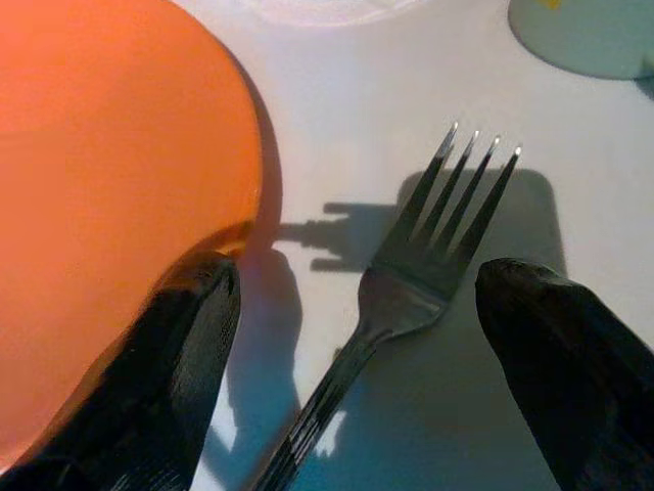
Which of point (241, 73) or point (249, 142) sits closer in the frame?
point (249, 142)

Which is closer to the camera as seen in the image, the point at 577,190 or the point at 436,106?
the point at 577,190

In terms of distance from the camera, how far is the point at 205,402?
0.078 meters

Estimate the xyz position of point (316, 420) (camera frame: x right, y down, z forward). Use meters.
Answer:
(-0.002, 0.046, 0.106)

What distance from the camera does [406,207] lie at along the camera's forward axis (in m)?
0.138

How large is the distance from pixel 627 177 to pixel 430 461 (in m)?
0.114

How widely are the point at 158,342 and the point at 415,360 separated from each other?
0.072m

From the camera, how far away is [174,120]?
0.502 ft

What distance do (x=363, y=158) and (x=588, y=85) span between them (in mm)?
94

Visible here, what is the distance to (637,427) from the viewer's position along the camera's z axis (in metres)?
0.056

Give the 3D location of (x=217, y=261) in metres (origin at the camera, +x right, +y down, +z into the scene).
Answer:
(-0.024, 0.005, 0.093)

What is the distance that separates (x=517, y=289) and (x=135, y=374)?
70 mm

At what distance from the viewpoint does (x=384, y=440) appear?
10.4 centimetres

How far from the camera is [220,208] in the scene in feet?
0.417

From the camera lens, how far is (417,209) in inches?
5.40

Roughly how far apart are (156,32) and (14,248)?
4.15 inches

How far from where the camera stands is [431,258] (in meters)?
0.127

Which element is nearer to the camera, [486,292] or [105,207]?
[486,292]

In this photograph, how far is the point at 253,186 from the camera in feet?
0.434

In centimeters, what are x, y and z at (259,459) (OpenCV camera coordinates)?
(-1.6, 5.4, 10.2)

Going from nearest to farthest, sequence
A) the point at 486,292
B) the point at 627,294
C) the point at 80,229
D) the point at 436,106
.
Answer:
the point at 486,292 → the point at 627,294 → the point at 80,229 → the point at 436,106

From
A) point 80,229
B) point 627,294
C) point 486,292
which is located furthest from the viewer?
point 80,229

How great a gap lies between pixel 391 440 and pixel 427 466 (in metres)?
0.010
